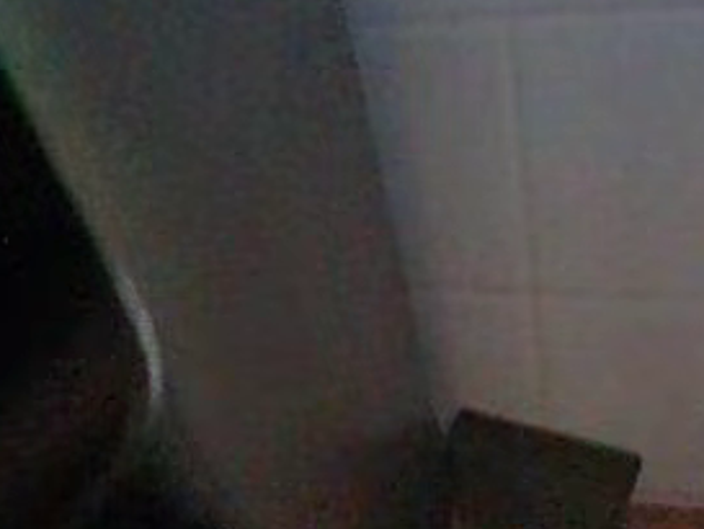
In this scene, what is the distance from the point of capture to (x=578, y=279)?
82.8 centimetres

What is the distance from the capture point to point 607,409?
2.978ft

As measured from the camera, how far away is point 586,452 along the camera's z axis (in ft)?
3.069

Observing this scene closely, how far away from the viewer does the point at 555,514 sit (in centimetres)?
92.4

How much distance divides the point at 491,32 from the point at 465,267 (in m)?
0.206

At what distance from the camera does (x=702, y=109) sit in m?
0.704

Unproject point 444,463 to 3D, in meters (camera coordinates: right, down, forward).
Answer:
(0.081, 0.174, 0.917)

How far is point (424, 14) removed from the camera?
719 millimetres

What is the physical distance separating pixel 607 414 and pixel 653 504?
119mm

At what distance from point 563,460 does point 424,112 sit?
1.168 ft

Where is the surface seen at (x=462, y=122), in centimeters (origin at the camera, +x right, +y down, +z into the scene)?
(7.9, -10.1, 76.4)

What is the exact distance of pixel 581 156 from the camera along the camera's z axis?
75.4cm

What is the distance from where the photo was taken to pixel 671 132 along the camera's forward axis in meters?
0.722

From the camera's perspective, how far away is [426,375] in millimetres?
930

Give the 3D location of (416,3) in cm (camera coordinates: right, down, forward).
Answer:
(4.2, -17.2, 71.7)
